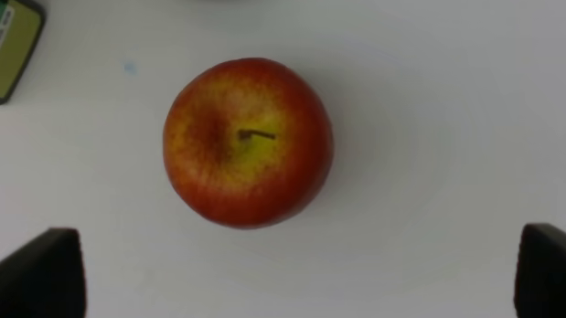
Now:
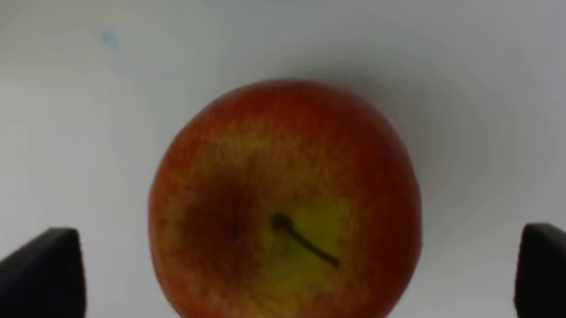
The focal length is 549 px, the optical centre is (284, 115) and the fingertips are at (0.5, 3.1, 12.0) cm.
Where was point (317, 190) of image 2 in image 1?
[262, 109]
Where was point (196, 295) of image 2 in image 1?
[194, 175]
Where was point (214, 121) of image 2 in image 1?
[201, 79]
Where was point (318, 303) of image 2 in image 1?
[266, 171]
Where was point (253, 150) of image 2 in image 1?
[224, 89]
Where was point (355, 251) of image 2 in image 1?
[286, 140]
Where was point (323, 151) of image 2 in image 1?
[264, 85]
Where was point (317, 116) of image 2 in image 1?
[260, 68]
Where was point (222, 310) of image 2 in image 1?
[210, 182]
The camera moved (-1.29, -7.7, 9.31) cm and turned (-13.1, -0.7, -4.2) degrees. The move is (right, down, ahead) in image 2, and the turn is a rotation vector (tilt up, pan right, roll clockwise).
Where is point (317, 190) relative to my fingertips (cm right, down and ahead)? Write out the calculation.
In image 1: (262, 109)
Lens distortion: small
With the camera's turn undone = (262, 109) rotated by (13.1, 0.7, 4.2) degrees = (273, -20)
Disparity in y = -20 - 190 = -210 px
Pixels from centre = -20 - 115 = -135 px
Depth = (focal length * move down - pixels from centre * move ahead) / disparity = (549 * (-7.7) - (-135) * 9.31) / (-210) = (-4227.3 - (-1256.85)) / (-210) = -2970.45 / (-210) = 14.1 cm
Right of the camera = (x - centre x) * depth / focal length = (317 - 284) * 14.1 / 549 = 0.8 cm
Down from the camera = (y - centre y) * depth / focal length = (190 - 115) * 14.1 / 549 = 1.9 cm
Offset = (right, down, depth) - fingertips = (0.8, 1.9, 14.1) - (0.5, 3.1, 12.0) = (0.3, -1.2, 2.1) cm
Is that point where the fingertips would close? no
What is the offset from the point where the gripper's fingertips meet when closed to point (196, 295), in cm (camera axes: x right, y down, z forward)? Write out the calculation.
In image 1: (194, 175)
Lens distortion: small
With the camera's turn undone = (194, 175) rotated by (13.1, 0.7, 4.2) degrees = (201, 42)
Disparity in y = 42 - 295 = -253 px
Pixels from centre = 42 - 115 = -73 px
Depth = (focal length * move down - pixels from centre * move ahead) / disparity = (549 * (-7.7) - (-73) * 9.31) / (-253) = (-4227.3 - (-679.63)) / (-253) = -3547.67 / (-253) = 14.0 cm
Right of the camera = (x - centre x) * depth / focal length = (196 - 284) * 14.0 / 549 = -2.2 cm
Down from the camera = (y - centre y) * depth / focal length = (295 - 115) * 14.0 / 549 = 4.6 cm
Offset = (right, down, depth) - fingertips = (-2.2, 4.6, 14.0) - (0.5, 3.1, 12.0) = (-2.7, 1.5, 2.0) cm
Is that point where the fingertips would close? no
